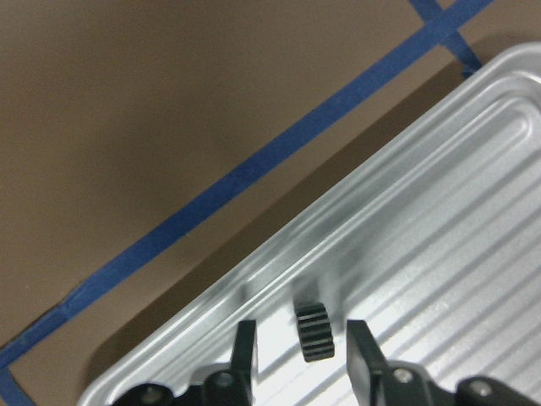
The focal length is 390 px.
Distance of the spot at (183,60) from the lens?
About 16.8 centimeters from the camera.
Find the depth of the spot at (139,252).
Looks like 16.9 centimeters.
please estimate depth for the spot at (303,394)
Approximately 17.1 centimeters.
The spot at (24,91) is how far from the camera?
It's 16.7 centimeters away.
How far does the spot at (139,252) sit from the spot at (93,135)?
5.3 centimeters
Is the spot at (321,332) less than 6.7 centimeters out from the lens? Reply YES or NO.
NO
